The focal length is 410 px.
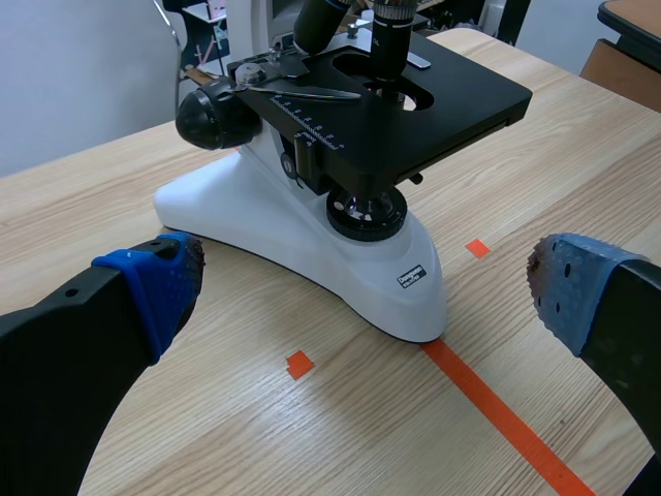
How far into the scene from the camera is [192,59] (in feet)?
3.985

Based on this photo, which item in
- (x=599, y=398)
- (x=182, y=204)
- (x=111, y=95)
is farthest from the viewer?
(x=111, y=95)

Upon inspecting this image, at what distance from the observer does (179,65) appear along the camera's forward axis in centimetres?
121.6

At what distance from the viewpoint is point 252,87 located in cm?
25.2

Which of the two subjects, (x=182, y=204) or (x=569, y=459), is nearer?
(x=569, y=459)

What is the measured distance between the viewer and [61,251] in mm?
393

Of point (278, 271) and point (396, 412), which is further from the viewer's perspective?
point (278, 271)

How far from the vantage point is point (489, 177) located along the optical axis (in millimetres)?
483

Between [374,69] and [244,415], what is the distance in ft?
0.841

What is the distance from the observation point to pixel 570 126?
563mm

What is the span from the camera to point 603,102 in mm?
609

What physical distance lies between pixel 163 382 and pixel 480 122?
11.32 inches

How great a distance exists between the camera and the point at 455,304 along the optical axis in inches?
14.39

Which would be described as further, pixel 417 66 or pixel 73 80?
pixel 73 80

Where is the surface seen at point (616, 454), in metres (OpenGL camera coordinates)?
(0.201, -0.142, -0.287)

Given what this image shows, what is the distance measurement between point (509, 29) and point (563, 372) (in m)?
1.663

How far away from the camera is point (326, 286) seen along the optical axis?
34.7 centimetres

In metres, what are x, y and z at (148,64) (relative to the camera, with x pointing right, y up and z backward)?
(-0.591, 0.607, -1.279)

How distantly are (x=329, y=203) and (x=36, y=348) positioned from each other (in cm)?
26.9

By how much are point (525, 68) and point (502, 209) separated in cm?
36.7

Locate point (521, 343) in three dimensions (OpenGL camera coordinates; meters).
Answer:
(0.158, -0.075, -0.342)

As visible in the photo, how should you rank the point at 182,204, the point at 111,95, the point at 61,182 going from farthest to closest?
the point at 111,95, the point at 61,182, the point at 182,204

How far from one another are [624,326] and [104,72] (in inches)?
56.57
